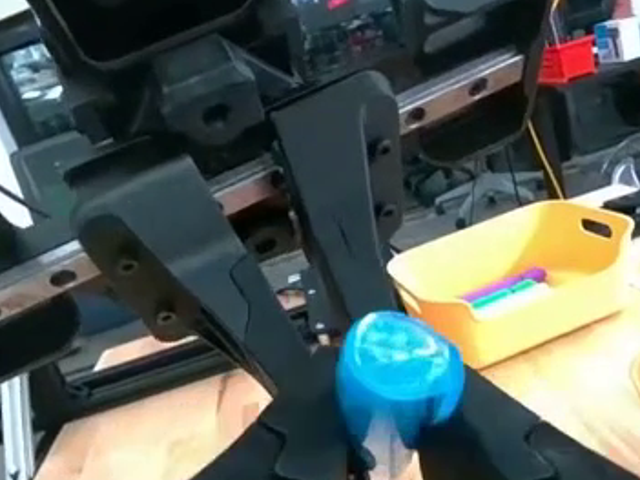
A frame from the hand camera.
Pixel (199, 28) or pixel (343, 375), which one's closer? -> pixel (343, 375)
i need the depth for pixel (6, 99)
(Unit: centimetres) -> 362.0 centimetres
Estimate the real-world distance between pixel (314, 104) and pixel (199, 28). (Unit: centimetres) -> 3.5 centimetres
